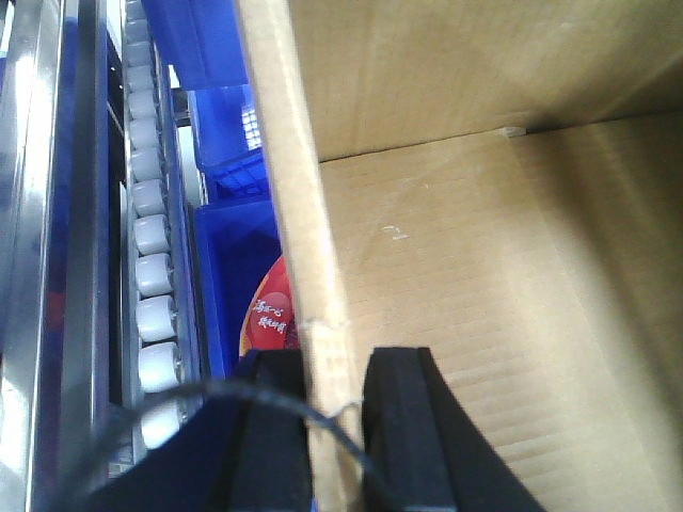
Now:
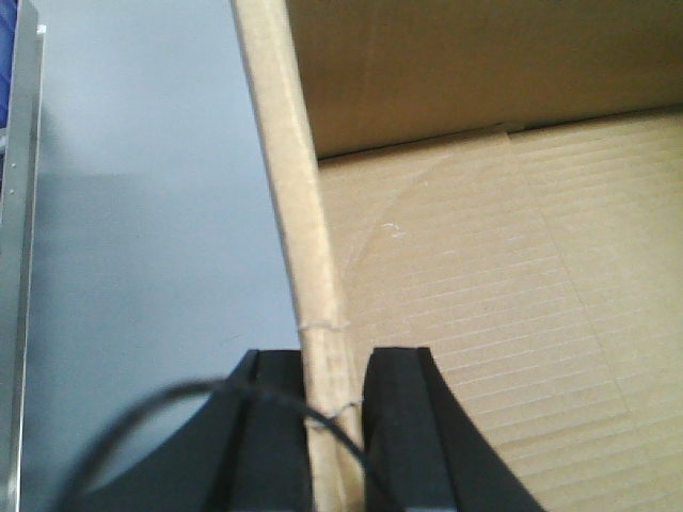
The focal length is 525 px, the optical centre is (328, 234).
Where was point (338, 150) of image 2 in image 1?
[341, 153]
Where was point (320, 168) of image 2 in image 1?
[322, 169]
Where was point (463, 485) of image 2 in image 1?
on the gripper
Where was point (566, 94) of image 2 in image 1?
[568, 95]
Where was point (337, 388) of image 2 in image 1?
moved
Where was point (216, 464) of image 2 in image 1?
on the gripper
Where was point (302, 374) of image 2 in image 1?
on the gripper
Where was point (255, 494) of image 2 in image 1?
on the gripper
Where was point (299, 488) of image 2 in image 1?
on the gripper
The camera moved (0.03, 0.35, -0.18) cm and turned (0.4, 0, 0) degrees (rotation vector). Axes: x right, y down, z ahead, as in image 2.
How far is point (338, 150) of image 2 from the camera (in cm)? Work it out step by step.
In image 1: (341, 153)
Lens distortion: small
Corrected for the turn = (341, 153) rotated by (-0.4, 0, 0) degrees = (341, 157)
Disparity in y = 157 - 150 = 7 px, too small to triangulate
Depth by eye ~ 32.5 cm
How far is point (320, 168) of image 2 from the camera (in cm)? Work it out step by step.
In image 1: (322, 169)
Lens distortion: small
Corrected for the turn = (322, 169) rotated by (-0.4, 0, 0) degrees = (322, 173)
Disparity in y = 173 - 168 = 5 px, too small to triangulate
Depth by eye ~ 32.8 cm
